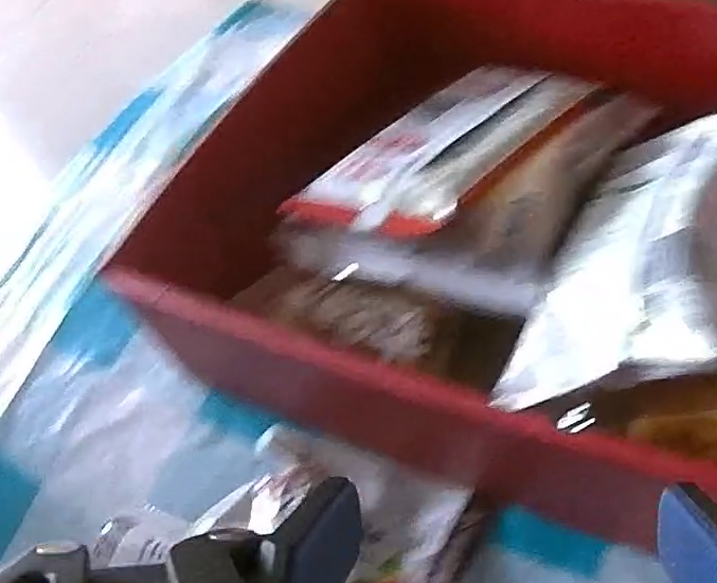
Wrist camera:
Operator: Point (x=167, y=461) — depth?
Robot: 11.7 in.
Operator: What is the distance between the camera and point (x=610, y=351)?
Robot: 7.9 in.
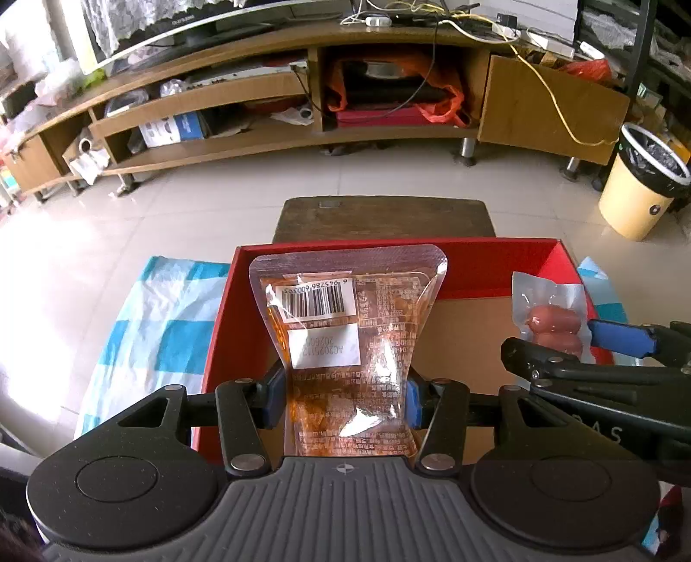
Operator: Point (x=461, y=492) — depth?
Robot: 2.0 in.
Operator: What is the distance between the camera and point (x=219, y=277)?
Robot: 12.7 in.
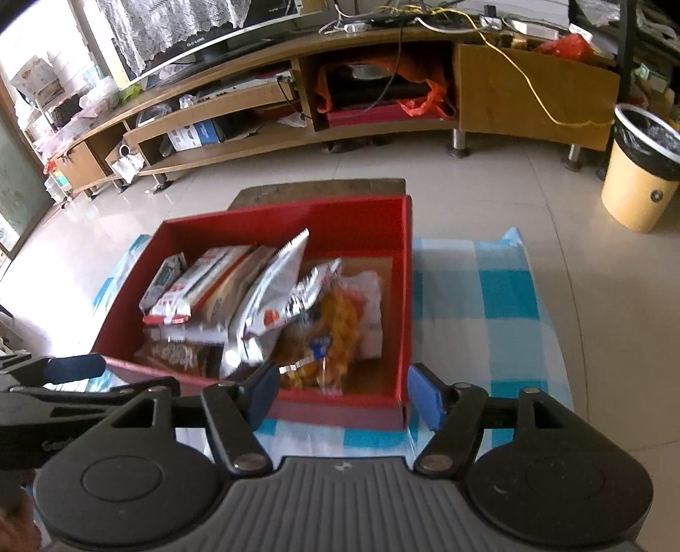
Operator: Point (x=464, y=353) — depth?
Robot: 9.5 in.
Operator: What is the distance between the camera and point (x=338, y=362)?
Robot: 8.2 in.
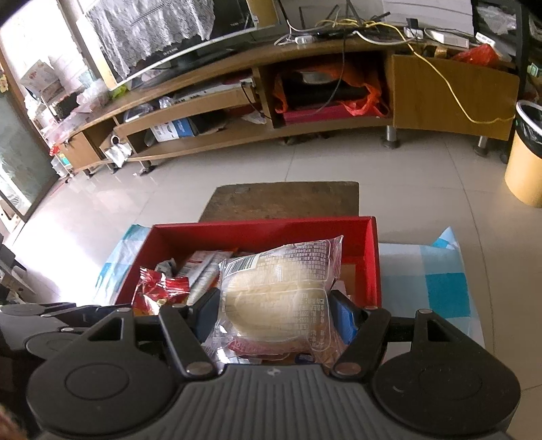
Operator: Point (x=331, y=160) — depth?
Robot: 32.5 in.
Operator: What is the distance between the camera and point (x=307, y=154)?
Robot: 34.5 in.
